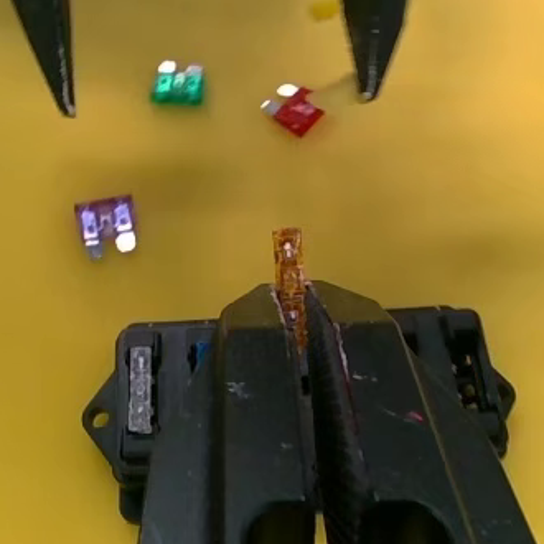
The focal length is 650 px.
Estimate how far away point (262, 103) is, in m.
0.228
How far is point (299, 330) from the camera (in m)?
0.084
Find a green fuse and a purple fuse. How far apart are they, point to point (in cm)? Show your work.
Green fuse: at (177, 86), depth: about 22.4 cm
Purple fuse: at (107, 218), depth: about 20.1 cm
Gap across the image: about 5.1 cm
Depth gap = 22.4 - 20.1 = 2.3 cm
Distance = sqrt(gap across the image^2 + depth gap^2) = sqrt(5.1^2 + 2.3^2) = 5.6 cm
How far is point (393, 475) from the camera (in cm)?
5.9
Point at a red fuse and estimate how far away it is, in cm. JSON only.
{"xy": [294, 111], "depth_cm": 22.1}
